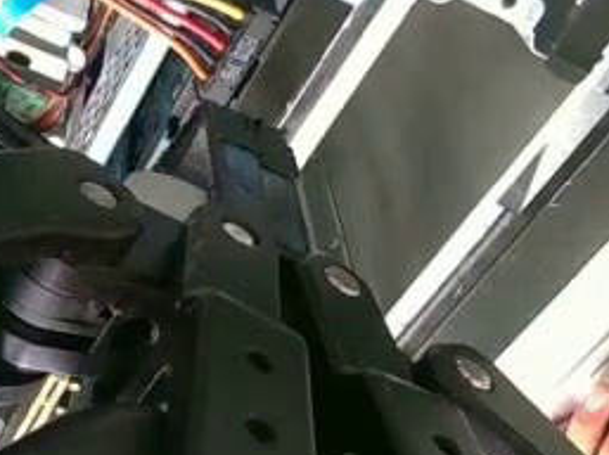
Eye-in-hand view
Query: What's the distance between the point at (486, 46) and the point at (550, 295)?
A: 0.04 meters
B: 0.09 meters
Result: B: 0.09 meters
Query: Give me the range from the camera to the point at (13, 48).
A: 0.34 meters
B: 0.19 meters
Result: A: 0.34 meters
Query: Is it the point at (377, 15) or the point at (577, 415) that's farther from the camera?
A: the point at (577, 415)
B: the point at (377, 15)
Result: A: the point at (577, 415)
Query: how far away is the point at (574, 235) from the camera in this shot
A: 0.21 meters
B: 0.10 meters
C: 0.04 meters
D: 0.46 meters
Result: A: 0.21 meters
Query: Out of the point at (216, 74) and the point at (486, 46), which is closer in?
A: the point at (486, 46)
B: the point at (216, 74)
Result: B: the point at (216, 74)
